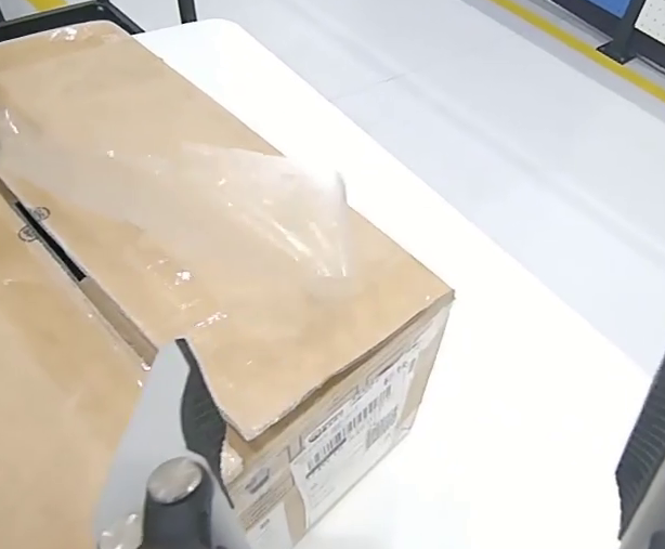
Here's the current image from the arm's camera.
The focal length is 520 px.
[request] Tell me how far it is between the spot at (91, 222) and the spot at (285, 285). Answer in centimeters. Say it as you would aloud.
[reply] Nine centimetres
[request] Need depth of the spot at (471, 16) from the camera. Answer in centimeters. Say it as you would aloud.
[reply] Two hundred five centimetres
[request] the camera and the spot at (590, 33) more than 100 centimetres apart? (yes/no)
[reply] Yes
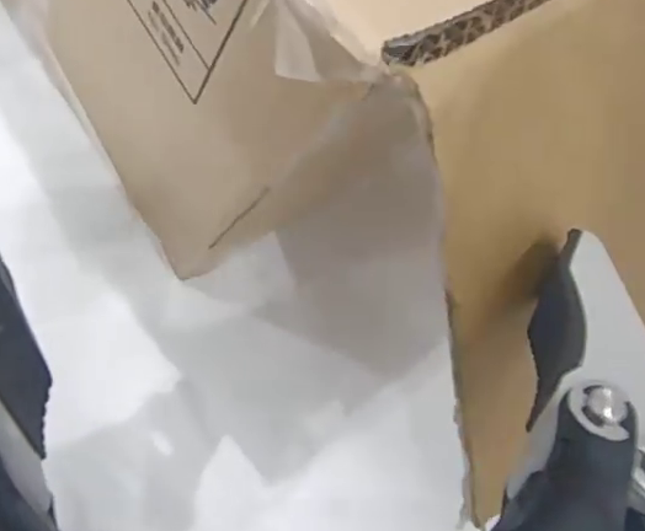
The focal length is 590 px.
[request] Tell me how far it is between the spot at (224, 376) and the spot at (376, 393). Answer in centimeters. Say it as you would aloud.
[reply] Seven centimetres
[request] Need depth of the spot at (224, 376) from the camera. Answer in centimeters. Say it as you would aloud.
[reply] Twenty-three centimetres
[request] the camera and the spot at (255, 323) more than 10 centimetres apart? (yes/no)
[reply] Yes
